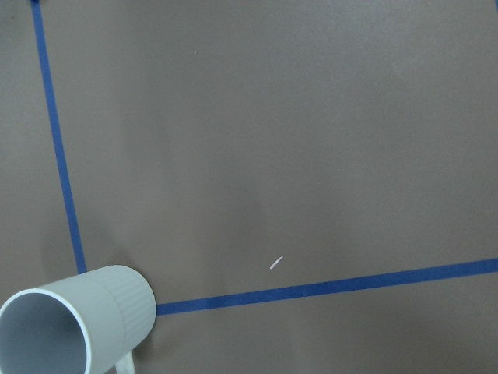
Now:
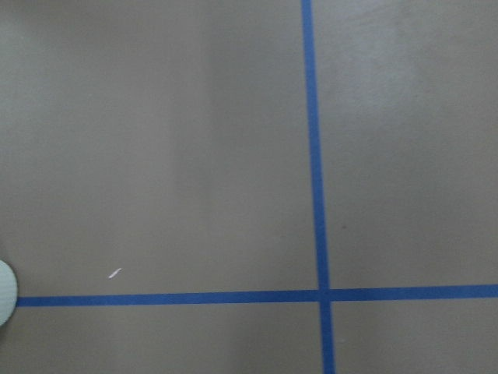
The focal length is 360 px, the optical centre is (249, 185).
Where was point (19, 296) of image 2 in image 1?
[159, 304]
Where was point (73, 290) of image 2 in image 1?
[227, 288]
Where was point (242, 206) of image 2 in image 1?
[432, 164]
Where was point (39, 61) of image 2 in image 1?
[119, 20]
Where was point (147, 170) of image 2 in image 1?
[295, 136]
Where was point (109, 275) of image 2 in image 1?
[269, 266]
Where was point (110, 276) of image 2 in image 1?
[270, 267]
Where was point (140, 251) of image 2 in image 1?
[305, 233]
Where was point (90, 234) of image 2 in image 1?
[235, 221]
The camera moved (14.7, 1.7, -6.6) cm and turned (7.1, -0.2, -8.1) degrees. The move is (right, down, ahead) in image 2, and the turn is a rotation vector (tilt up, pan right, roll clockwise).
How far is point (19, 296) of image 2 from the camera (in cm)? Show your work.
Same point in image 1: (159, 304)
Lens distortion: small
With the camera's turn undone = (159, 304) rotated by (-7.1, 0.2, 8.1) degrees = (136, 341)
Shift in x = 136 - 19 = 117 px
Pixels from centre = 136 - 249 = -113 px
Depth = (focal length * move right - pixels from centre * move ahead) / shift = (360 * 14.7 - (-113) * (-6.6)) / 117 = (5292 - 745.8) / 117 = 4546.2 / 117 = 38.9 cm
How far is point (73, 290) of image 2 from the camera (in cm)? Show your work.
Same point in image 1: (227, 288)
Lens distortion: small
With the camera's turn undone = (227, 288) rotated by (-7.1, 0.2, 8.1) degrees = (209, 334)
Shift in x = 209 - 73 = 136 px
Pixels from centre = 209 - 249 = -40 px
Depth = (focal length * move right - pixels from centre * move ahead) / shift = (360 * 14.7 - (-40) * (-6.6)) / 136 = (5292 - 264) / 136 = 5028 / 136 = 37.0 cm
